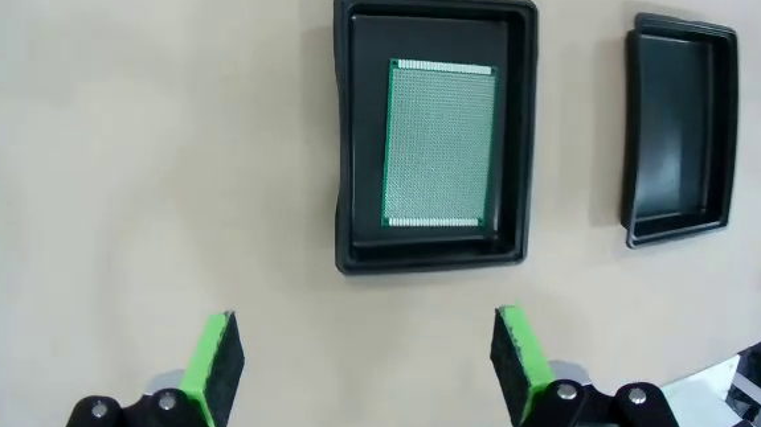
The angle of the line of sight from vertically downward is 18°.
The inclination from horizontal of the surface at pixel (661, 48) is 2°.
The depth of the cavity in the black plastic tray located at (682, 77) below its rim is 3 centimeters.
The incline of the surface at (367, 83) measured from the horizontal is 1°.
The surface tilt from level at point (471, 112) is 2°.
